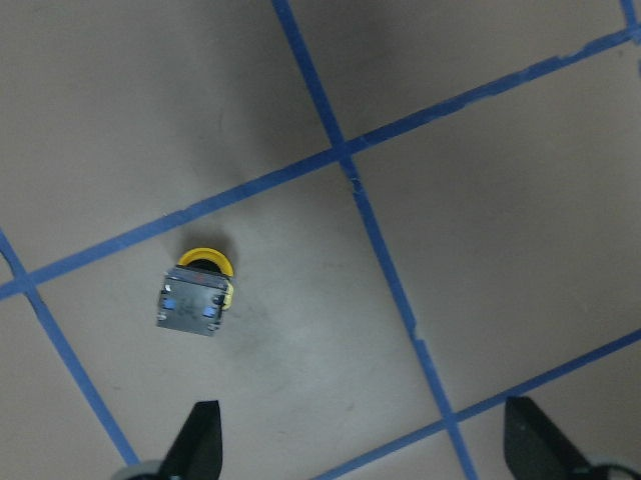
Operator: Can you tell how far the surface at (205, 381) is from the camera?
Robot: 352 millimeters from the camera.
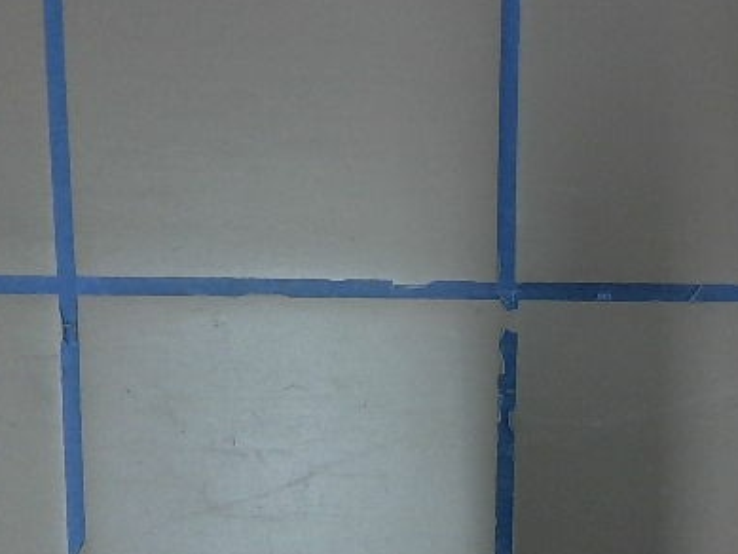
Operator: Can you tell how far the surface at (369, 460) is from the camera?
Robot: 491 millimeters from the camera.
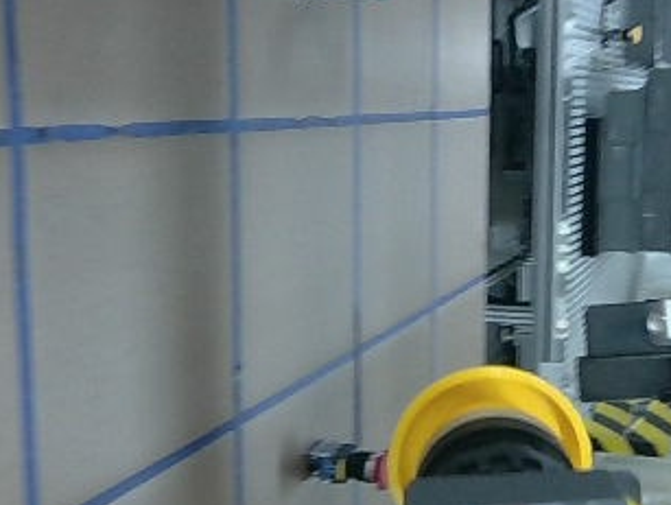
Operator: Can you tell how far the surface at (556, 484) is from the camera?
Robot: 150 millimeters from the camera.
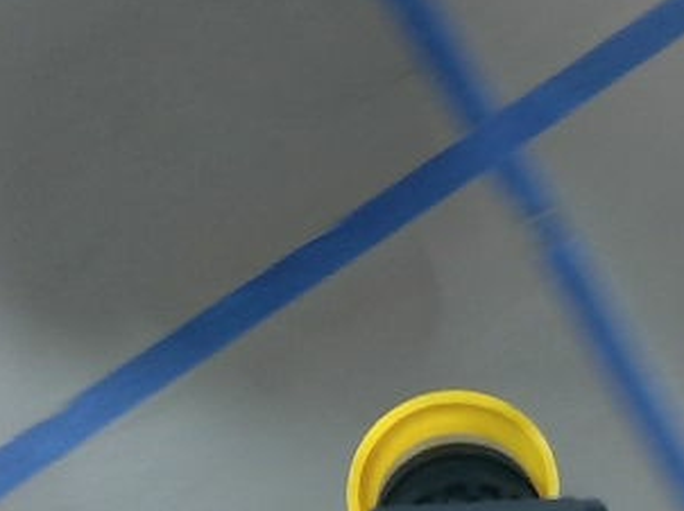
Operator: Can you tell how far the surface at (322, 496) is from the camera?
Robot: 259 millimeters from the camera.
